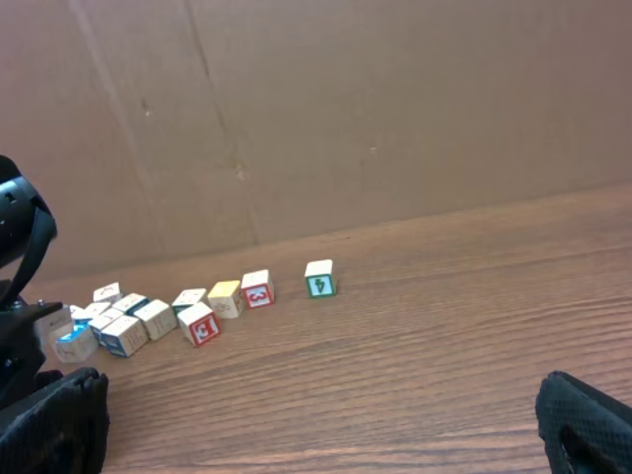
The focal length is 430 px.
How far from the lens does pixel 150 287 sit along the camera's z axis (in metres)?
0.604

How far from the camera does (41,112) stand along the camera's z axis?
59.2 centimetres

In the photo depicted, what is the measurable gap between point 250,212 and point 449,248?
29.0 cm

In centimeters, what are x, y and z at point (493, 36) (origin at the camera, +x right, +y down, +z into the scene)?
(22.0, -24.9, 51.6)

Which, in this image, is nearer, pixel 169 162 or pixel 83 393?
pixel 83 393

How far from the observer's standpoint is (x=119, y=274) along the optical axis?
0.674 meters

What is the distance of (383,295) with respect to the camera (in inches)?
18.12

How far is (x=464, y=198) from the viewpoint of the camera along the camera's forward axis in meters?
0.609

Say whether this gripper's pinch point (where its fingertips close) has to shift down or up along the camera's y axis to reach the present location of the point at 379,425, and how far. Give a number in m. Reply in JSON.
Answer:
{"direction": "down", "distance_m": 0.103}

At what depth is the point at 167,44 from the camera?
21.37 inches

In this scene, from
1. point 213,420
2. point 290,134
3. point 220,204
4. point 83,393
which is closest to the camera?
point 83,393

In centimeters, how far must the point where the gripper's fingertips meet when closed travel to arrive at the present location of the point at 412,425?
24.1

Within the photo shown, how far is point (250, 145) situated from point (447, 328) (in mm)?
361

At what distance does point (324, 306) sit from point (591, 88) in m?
0.445

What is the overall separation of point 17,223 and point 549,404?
0.983 feet

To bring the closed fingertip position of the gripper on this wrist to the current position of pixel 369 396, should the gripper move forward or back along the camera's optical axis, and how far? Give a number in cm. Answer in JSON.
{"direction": "forward", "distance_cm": 24.3}

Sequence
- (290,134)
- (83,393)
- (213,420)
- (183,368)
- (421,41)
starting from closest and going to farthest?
(83,393) → (213,420) → (183,368) → (421,41) → (290,134)

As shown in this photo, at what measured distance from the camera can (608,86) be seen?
1.748 ft

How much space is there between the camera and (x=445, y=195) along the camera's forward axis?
2.000 feet

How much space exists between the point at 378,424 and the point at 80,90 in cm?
55.5

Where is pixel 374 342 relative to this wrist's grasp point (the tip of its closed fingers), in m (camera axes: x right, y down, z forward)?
(0.051, 0.063, 0.299)

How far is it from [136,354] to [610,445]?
46.9 cm

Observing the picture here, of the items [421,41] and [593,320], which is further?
[421,41]

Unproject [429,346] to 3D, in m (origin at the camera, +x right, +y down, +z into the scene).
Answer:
(0.100, 0.097, 0.372)

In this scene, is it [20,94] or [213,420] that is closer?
[213,420]

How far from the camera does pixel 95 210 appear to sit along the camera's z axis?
0.653m

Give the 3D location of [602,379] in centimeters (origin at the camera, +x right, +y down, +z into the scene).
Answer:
(20.8, 10.4, 30.0)
